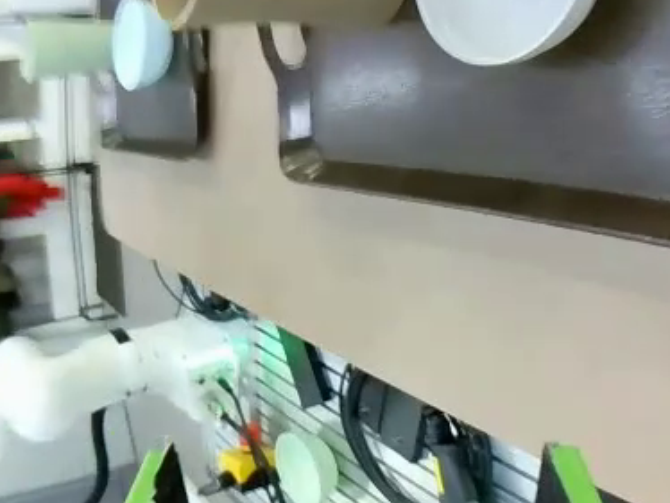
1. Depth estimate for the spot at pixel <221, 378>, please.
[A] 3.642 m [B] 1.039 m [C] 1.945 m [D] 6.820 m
B
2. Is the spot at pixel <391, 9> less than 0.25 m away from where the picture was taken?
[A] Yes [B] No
B
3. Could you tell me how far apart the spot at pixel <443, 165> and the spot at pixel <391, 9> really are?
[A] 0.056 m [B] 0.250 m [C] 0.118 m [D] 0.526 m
C
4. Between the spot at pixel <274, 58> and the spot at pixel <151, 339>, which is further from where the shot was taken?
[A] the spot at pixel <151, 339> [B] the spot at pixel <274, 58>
A
